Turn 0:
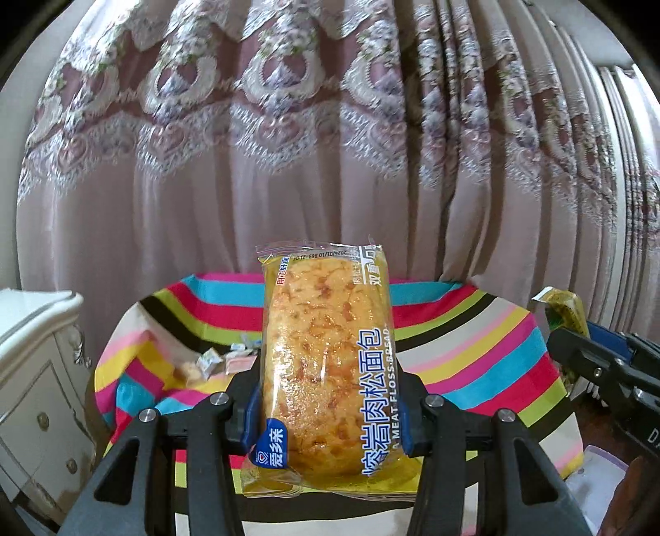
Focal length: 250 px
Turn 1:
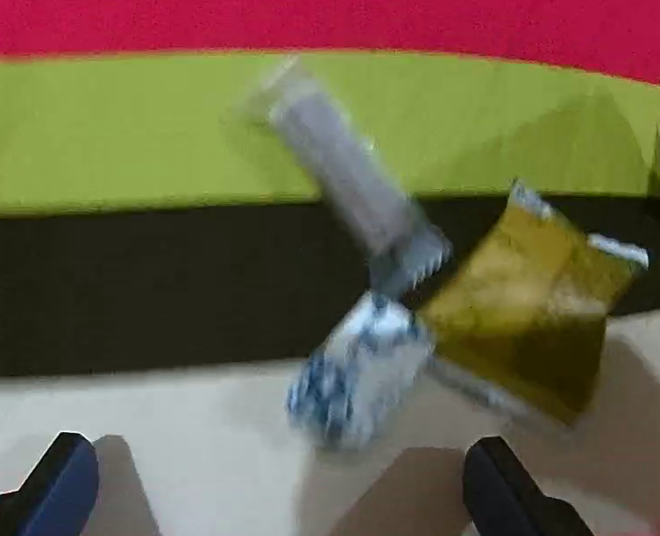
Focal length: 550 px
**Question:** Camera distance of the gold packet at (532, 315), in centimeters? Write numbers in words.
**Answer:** Thirteen centimetres.

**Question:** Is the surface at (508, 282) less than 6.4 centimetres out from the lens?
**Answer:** No.

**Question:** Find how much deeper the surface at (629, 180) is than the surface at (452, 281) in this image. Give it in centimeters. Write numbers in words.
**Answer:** Three centimetres.

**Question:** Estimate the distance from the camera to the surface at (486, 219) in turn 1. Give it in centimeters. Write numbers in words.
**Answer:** Fourteen centimetres.

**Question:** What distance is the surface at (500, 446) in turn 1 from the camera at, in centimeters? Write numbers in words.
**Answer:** Ten centimetres.

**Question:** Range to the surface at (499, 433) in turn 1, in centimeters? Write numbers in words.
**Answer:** Twelve centimetres.

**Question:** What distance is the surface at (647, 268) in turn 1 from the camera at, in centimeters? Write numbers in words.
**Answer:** Fifteen centimetres.

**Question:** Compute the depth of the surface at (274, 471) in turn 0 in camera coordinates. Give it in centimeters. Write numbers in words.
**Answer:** Eight centimetres.

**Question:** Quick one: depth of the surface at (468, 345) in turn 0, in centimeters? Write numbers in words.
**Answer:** Fifty-one centimetres.

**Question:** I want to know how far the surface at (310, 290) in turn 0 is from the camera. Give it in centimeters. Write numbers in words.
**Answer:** Twelve centimetres.

